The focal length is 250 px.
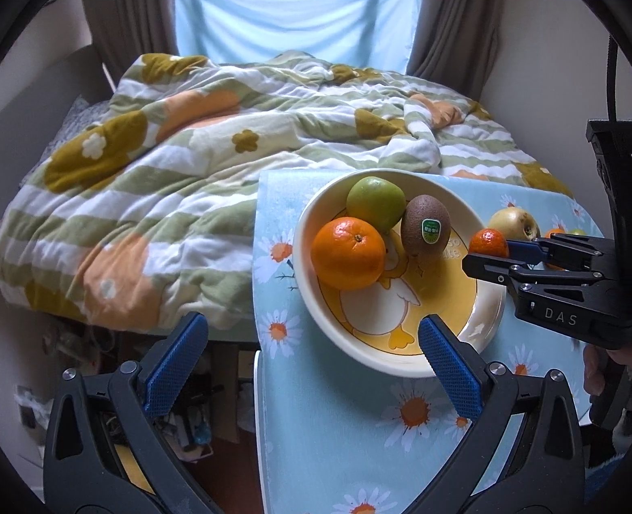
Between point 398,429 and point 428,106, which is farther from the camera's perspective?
point 428,106

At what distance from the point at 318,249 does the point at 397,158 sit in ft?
1.39

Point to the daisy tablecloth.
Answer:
[337,421]

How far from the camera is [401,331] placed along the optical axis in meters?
0.19

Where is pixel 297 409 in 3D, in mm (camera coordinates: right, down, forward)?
(-14, 114, 161)

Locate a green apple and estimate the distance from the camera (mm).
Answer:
(376, 203), 199 mm

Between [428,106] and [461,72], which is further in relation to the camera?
[461,72]

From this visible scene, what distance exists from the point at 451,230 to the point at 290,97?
2.212 ft

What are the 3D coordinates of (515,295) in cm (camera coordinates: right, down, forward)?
(11.6, 2.5, 11.0)

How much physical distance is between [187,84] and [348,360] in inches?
32.82

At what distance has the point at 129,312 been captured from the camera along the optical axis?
0.38m

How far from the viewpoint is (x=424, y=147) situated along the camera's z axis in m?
0.51

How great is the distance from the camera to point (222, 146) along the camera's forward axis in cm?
52.5

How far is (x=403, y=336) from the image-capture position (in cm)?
18.8

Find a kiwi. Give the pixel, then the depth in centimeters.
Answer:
(425, 230), 19.0 centimeters

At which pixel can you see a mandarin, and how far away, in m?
(487,241), 0.155 m

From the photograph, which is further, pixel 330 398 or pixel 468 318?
pixel 468 318

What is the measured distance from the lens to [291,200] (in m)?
0.26

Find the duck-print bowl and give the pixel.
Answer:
[489,315]

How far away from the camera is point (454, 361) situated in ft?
0.25

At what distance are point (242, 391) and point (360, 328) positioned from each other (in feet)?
1.87

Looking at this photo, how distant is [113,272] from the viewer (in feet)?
1.27
